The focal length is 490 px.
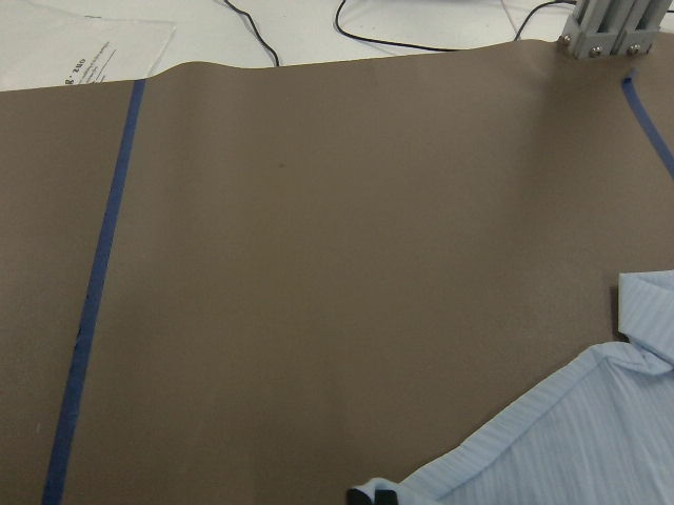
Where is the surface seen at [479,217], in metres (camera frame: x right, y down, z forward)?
(0.095, -0.026, 0.329)

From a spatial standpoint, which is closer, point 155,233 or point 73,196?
point 155,233

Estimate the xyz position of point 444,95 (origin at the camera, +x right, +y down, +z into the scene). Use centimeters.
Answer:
(8.7, -13.0, 39.7)

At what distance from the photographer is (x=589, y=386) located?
263 mm

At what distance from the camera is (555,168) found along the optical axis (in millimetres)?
349

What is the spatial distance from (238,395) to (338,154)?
18.9 cm

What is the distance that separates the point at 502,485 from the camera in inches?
9.40

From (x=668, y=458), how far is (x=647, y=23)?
33.1 cm

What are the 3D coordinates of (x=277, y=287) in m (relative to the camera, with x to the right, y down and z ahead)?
(-0.038, 0.020, 0.306)

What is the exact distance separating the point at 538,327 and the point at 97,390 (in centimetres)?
25.4

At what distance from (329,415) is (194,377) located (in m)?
0.079

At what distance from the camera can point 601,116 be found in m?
0.376

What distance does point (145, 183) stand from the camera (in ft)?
1.173

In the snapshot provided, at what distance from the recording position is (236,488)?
24.4cm

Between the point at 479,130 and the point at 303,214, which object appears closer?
the point at 303,214

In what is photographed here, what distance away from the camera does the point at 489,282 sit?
0.990 feet

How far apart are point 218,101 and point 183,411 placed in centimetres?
25.2

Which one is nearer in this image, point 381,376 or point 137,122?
point 381,376

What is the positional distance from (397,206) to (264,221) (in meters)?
0.092

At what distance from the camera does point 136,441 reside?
0.847 ft

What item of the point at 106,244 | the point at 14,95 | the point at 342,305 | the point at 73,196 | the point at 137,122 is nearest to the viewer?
the point at 342,305

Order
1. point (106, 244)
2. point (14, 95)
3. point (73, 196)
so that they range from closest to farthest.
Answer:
point (106, 244) < point (73, 196) < point (14, 95)

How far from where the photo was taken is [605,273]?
302 millimetres
